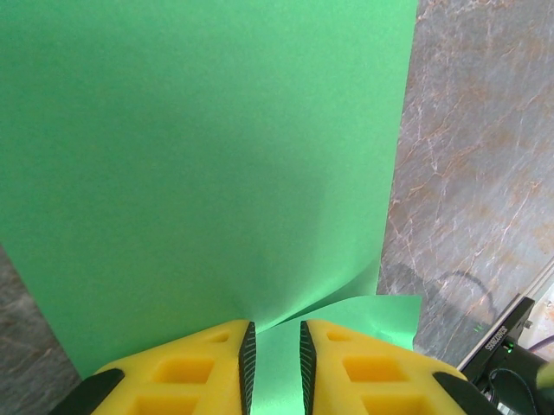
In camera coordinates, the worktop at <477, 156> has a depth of 0.153 m.
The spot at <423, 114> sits 0.111 m from the camera.
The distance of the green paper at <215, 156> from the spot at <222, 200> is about 0.010 m.
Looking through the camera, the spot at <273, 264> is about 0.090 m away.
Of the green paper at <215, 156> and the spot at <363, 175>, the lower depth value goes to the green paper at <215, 156>.
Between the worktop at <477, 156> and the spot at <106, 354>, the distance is 0.162 m.
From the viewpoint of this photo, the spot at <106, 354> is 0.068 m away.
